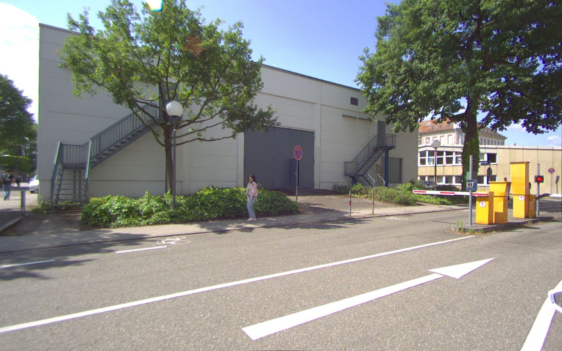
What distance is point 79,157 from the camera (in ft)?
45.1

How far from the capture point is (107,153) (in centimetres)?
1338

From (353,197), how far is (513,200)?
748 cm

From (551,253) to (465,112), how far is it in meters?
17.0

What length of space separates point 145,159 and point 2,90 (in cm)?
3135

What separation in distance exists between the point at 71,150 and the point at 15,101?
108ft

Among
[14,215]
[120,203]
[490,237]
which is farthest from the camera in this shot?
[14,215]

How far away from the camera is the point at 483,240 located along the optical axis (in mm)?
6906

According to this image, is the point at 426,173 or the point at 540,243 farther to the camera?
the point at 426,173

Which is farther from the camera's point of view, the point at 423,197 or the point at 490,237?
the point at 423,197

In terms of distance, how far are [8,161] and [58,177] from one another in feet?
256

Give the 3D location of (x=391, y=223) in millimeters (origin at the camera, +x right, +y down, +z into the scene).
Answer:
(3691, 1503, 9784)

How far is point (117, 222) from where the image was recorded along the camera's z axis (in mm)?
8660

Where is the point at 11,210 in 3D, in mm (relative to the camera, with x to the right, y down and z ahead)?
(-10369, 1201, 10985)

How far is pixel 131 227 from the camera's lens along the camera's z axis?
864cm

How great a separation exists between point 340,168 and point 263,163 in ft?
23.3

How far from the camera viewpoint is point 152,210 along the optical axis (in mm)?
9676

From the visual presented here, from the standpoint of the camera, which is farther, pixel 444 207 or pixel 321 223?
pixel 444 207

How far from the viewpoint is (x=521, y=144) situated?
104ft

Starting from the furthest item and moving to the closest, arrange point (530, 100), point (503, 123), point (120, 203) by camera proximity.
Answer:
point (503, 123) > point (530, 100) > point (120, 203)

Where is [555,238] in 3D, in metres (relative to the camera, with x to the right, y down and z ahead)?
(6.85, 1.46, 7.25)

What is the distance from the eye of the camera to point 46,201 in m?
11.3

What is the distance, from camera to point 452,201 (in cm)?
1850
